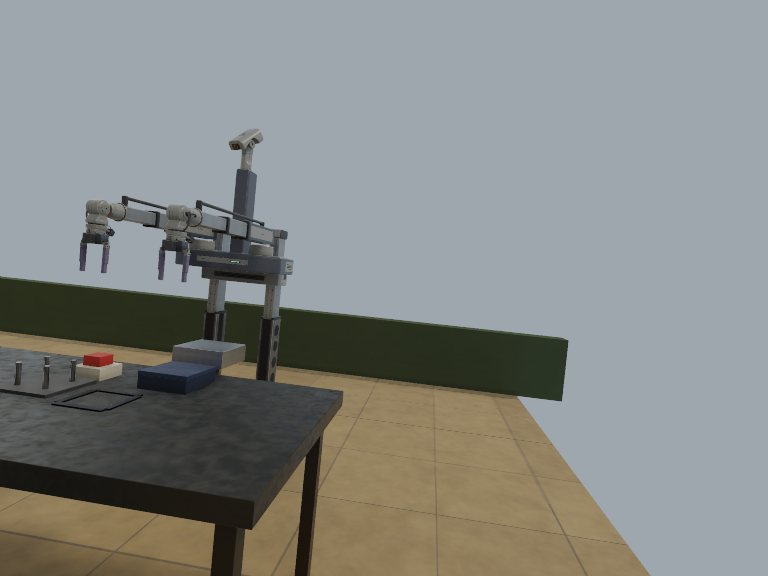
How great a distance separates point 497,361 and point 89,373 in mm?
4128

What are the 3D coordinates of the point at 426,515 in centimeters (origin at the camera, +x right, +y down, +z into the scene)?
(22.0, 117.9, 217.8)

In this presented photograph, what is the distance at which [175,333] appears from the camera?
5.284 meters

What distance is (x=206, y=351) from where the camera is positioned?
64.93 inches

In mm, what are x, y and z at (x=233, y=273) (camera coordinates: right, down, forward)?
(-871, -84, 2431)

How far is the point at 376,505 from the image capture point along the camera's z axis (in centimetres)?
222.6

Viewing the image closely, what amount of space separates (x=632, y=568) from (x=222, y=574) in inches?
75.03

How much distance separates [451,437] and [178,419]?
2517 millimetres

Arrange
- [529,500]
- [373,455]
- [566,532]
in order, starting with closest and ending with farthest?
[566,532] < [529,500] < [373,455]

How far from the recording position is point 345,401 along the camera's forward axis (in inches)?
156.75

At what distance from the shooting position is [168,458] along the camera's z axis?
97.5 centimetres

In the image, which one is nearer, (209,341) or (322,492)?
(209,341)

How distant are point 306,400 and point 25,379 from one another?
928mm

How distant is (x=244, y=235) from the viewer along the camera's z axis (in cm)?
199.9

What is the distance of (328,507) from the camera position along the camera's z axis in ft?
7.096

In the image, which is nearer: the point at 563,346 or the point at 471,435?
the point at 471,435

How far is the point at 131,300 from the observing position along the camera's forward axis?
5.345 m

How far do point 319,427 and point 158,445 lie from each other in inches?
18.07

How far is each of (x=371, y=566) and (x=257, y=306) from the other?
383.4 cm

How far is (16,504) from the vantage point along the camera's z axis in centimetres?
193.6

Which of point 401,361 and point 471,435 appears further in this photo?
point 401,361

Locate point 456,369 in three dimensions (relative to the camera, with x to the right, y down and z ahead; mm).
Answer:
(845, 949, 4894)

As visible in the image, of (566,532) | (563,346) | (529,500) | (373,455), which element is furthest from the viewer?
(563,346)
